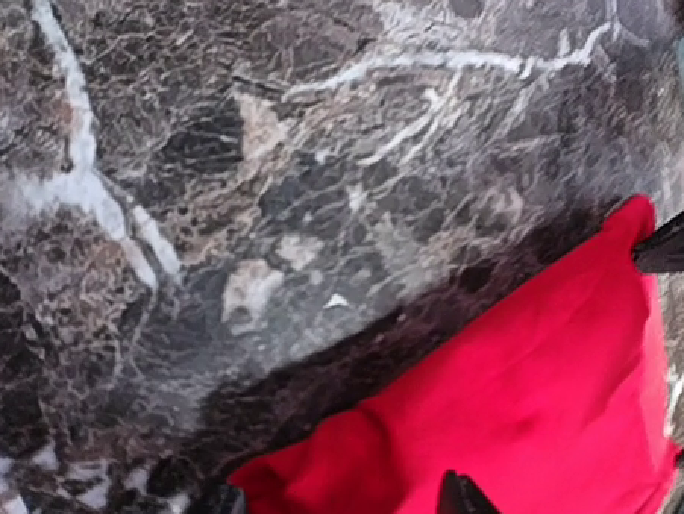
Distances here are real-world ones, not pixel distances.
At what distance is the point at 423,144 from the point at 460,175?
16mm

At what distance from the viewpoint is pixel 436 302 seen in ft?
0.47

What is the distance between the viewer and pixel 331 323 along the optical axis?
0.12 m

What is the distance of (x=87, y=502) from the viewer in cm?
9.1

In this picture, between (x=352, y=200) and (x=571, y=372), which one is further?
(x=571, y=372)

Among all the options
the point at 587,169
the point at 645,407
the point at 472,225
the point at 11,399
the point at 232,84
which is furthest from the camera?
the point at 645,407

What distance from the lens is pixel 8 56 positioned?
3.09 inches

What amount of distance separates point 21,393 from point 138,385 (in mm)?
24

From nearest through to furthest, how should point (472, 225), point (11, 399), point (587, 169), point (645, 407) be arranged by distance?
point (11, 399) < point (472, 225) < point (587, 169) < point (645, 407)

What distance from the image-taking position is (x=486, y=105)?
0.499 ft

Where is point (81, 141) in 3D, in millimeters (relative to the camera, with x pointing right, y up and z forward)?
(-49, 21, 88)

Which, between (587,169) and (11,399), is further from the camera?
(587,169)

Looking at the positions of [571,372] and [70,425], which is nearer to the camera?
[70,425]

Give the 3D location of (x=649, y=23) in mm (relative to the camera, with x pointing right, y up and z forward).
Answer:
(175, 128, 237)

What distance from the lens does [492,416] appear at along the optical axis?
0.445 ft

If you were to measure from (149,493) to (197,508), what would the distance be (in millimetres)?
24

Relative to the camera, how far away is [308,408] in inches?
4.75

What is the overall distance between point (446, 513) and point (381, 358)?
0.05m

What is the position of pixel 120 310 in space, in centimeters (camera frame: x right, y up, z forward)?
(-4.3, -1.1, 9.5)

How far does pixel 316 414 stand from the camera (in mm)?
122

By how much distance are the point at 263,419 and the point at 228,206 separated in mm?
48

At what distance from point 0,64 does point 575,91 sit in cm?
19.1

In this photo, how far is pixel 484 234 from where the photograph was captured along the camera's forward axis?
153mm
